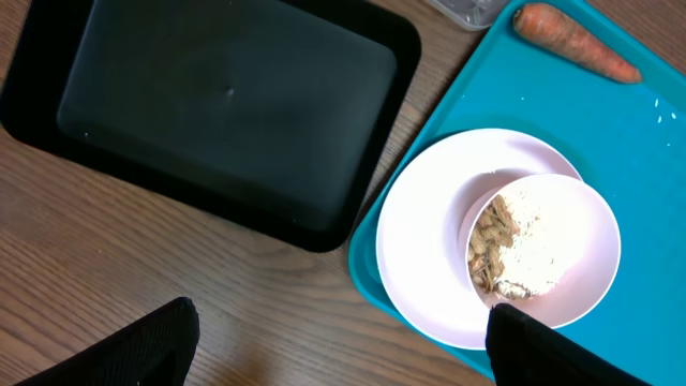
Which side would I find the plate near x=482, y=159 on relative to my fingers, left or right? right
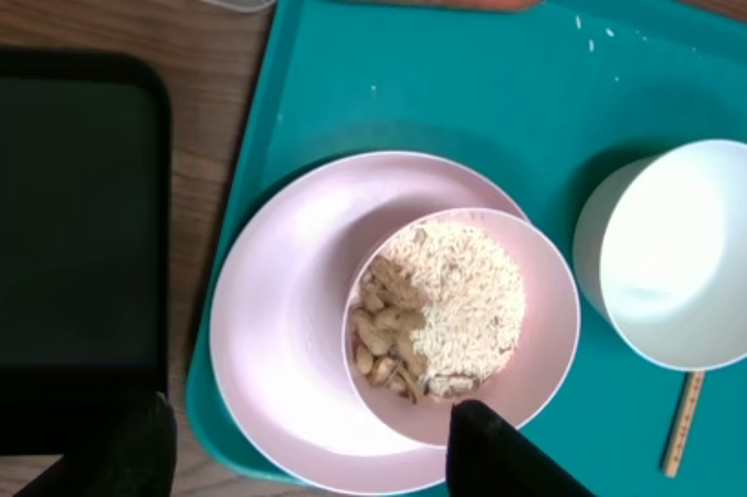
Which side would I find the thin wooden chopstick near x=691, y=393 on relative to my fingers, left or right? right
